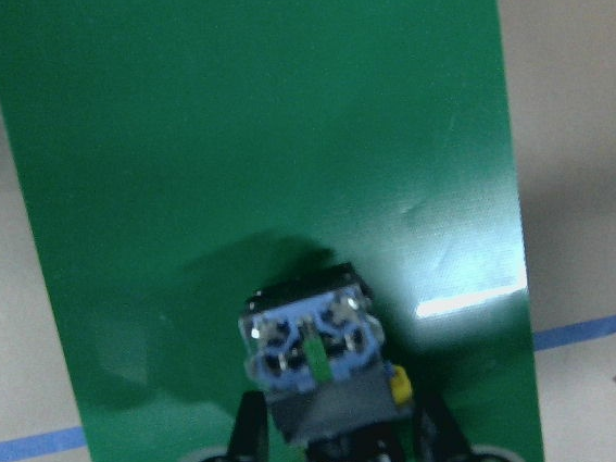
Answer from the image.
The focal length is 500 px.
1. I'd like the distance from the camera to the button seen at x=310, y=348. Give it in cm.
I'd say 13.0 cm.
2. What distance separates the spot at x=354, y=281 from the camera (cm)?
Approximately 13.7 cm.
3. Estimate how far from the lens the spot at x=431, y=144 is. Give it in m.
Looks like 0.156 m.
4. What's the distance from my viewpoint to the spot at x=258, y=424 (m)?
Depth: 0.135 m.
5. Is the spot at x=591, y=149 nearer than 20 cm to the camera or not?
No
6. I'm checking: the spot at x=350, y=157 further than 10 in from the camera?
No
